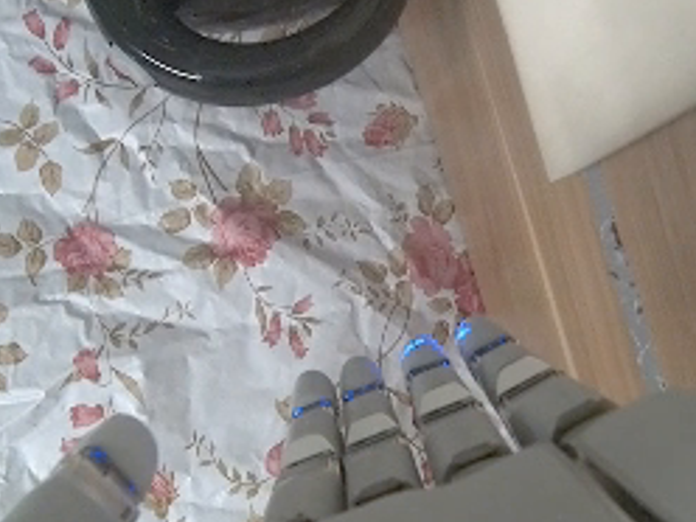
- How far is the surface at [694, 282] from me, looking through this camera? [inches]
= 8.7
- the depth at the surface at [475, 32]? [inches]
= 14.7
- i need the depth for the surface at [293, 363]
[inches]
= 19.4
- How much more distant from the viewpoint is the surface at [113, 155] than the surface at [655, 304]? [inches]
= 10.4
